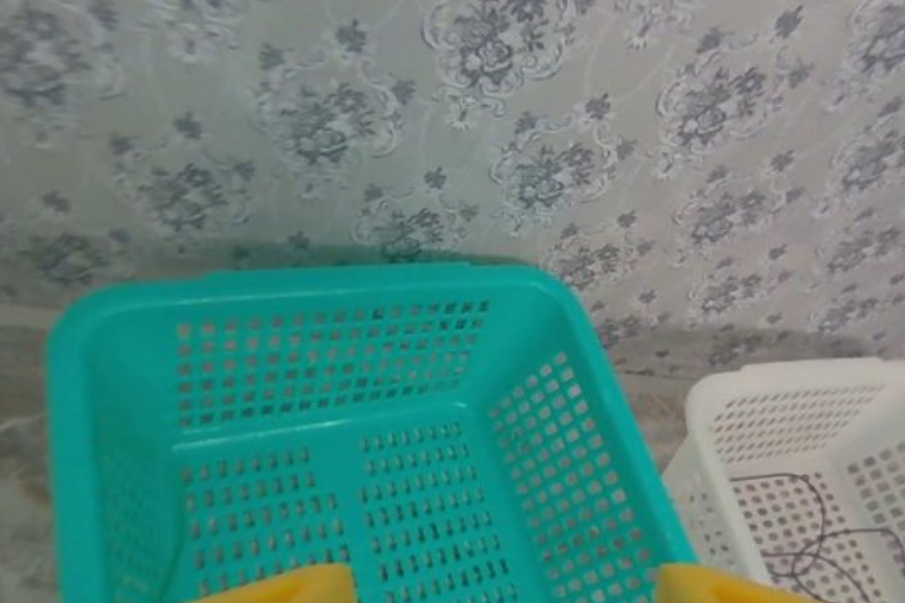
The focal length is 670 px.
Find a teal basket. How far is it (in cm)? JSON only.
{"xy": [421, 426], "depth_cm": 42.1}
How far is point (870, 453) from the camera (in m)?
0.521
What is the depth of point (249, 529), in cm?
35.0
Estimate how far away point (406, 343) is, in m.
0.378
